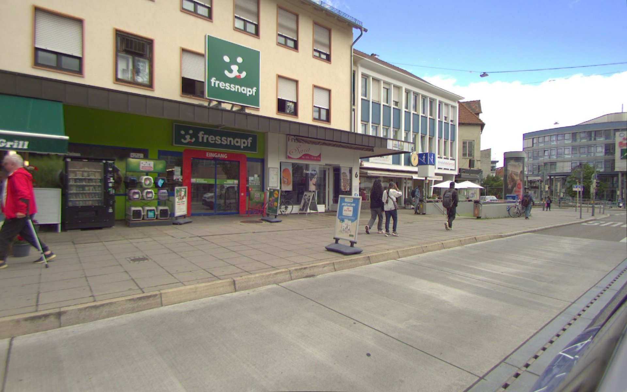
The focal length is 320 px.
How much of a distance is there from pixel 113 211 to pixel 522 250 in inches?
480

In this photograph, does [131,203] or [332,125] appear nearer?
[131,203]

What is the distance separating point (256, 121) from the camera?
11.5 meters

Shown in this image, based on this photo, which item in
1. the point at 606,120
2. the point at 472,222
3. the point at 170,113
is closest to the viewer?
the point at 170,113

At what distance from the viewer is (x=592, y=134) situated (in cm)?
7466

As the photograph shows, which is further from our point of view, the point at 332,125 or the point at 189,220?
the point at 332,125

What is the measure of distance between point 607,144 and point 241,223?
3707 inches

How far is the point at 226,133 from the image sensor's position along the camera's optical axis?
12.8 meters

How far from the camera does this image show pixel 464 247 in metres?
8.54

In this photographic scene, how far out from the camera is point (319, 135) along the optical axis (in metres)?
13.3

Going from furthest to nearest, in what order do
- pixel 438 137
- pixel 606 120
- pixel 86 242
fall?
pixel 606 120
pixel 438 137
pixel 86 242

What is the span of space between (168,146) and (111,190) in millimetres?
2333

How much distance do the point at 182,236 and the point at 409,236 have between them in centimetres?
610

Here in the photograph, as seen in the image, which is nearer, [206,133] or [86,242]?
[86,242]

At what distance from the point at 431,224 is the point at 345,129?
17.1ft

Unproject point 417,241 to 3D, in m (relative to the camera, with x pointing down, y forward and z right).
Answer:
(1.23, 8.35, 2.79)

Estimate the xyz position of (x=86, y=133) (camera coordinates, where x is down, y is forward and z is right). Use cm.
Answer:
(-177, 1009, -694)

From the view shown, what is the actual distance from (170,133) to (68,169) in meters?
3.71

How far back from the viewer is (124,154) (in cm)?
1077

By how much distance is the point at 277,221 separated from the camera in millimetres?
11630

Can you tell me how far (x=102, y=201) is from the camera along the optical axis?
912 cm

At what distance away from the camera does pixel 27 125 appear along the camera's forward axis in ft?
21.0

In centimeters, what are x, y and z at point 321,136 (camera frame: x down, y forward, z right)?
(-219, 1333, 48)
